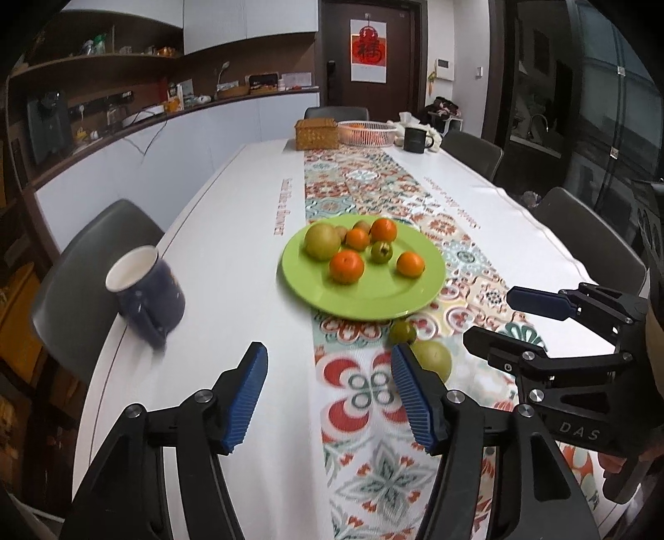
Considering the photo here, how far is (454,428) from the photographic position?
6.3 centimetres

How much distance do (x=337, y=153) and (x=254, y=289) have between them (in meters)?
0.663

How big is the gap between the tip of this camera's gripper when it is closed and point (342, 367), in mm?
116

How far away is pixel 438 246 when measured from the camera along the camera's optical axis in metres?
0.381

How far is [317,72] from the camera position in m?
1.558

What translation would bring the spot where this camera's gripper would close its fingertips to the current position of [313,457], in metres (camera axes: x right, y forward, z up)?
(-0.013, 0.042, -0.107)

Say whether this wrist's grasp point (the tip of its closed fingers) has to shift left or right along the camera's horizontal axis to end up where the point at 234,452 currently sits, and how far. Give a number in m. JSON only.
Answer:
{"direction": "left", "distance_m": 0.081}

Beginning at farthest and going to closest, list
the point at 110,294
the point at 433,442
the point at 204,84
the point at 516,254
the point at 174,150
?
the point at 204,84
the point at 174,150
the point at 516,254
the point at 110,294
the point at 433,442

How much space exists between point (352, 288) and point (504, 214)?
1.505 feet

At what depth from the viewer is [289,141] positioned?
38.20 inches

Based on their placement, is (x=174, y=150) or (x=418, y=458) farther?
(x=174, y=150)

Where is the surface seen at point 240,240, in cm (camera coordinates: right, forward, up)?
(-14.7, 40.1, 7.0)

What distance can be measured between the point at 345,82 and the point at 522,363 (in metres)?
2.468

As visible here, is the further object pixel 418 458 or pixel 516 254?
pixel 516 254

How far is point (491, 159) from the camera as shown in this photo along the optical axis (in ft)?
2.208

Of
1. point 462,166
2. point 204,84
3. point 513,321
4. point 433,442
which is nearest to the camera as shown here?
point 433,442

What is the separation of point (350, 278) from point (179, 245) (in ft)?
1.043

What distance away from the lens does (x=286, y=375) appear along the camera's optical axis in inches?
9.06

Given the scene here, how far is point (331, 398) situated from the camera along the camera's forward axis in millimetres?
212

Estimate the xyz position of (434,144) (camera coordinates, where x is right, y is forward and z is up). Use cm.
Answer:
(42.3, 85.4, 55.4)

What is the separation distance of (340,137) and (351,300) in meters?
0.848

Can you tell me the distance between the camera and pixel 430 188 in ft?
1.855

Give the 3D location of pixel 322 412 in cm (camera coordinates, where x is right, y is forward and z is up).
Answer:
(-0.6, 20.3, -11.3)

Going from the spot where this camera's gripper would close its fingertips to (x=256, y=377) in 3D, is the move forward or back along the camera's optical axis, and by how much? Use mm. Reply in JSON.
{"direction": "back", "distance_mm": 27}

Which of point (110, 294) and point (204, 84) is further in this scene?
point (204, 84)

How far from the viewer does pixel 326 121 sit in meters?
0.842

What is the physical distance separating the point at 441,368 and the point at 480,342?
0.255 ft
